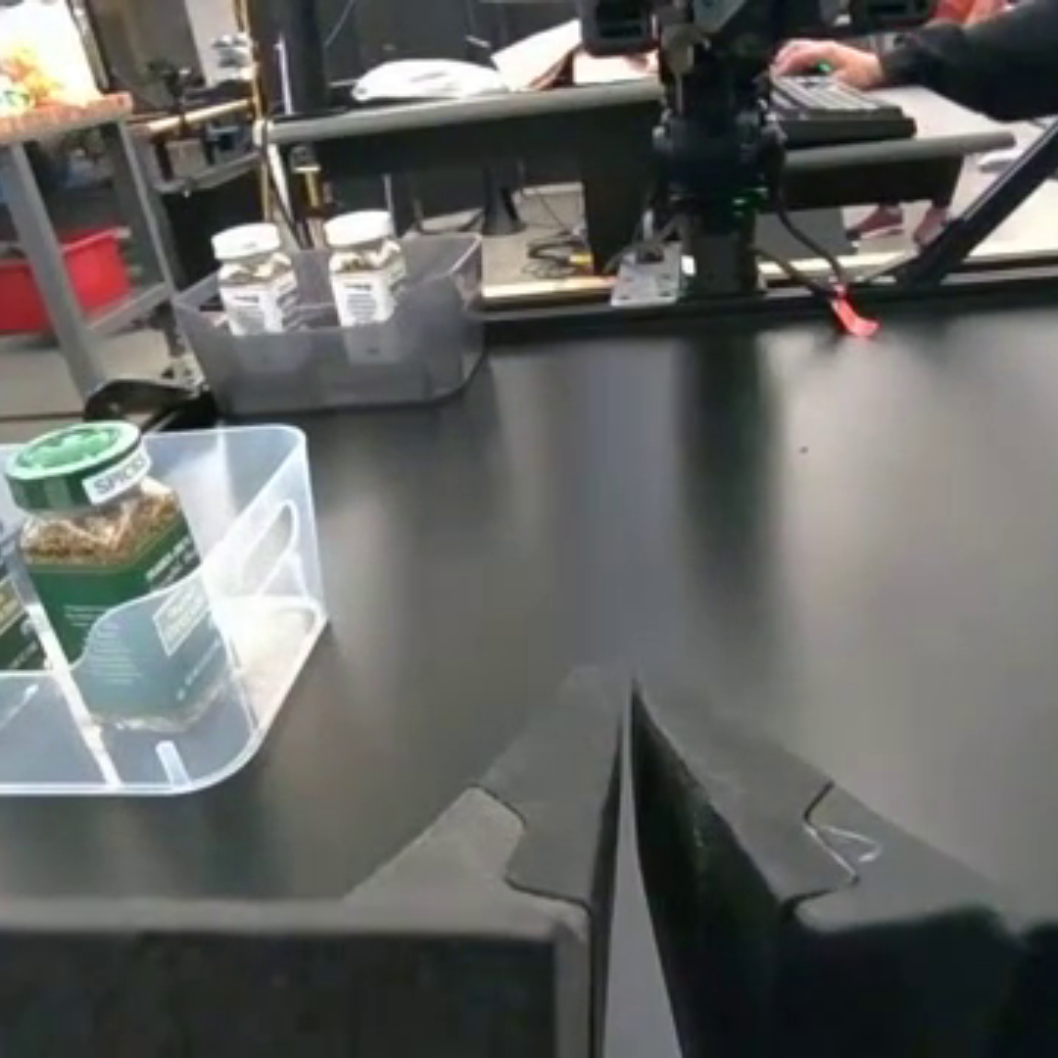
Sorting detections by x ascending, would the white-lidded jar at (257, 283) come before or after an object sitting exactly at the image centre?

before

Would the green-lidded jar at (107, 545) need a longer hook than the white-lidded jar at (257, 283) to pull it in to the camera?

no

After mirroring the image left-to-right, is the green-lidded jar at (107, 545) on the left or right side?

right

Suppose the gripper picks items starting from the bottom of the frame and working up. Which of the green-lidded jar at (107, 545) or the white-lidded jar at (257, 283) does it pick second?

the white-lidded jar

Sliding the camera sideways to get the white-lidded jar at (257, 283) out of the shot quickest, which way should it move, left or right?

right

